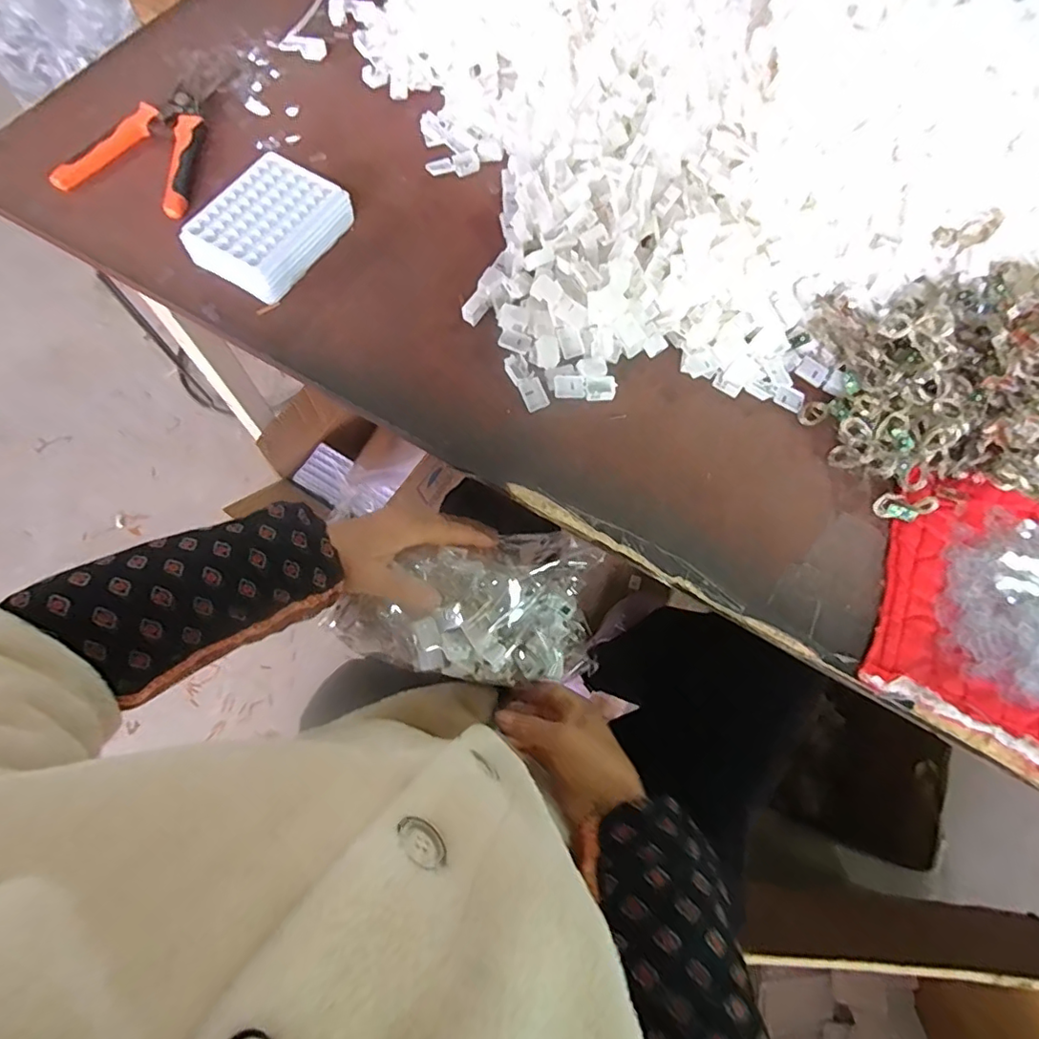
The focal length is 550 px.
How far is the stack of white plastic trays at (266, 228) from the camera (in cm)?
52.5
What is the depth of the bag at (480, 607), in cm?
47.7
